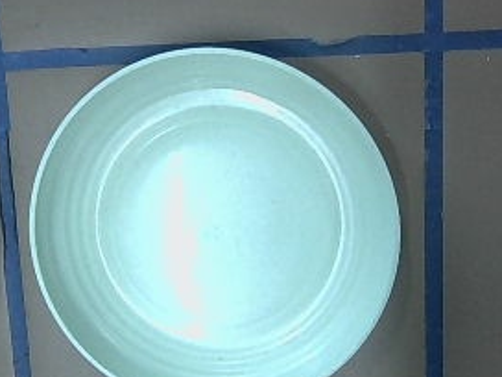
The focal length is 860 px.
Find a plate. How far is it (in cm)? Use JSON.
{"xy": [215, 230], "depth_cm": 47.4}
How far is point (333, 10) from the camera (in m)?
0.454
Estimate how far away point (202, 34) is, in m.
0.462
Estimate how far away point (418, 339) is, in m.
0.485
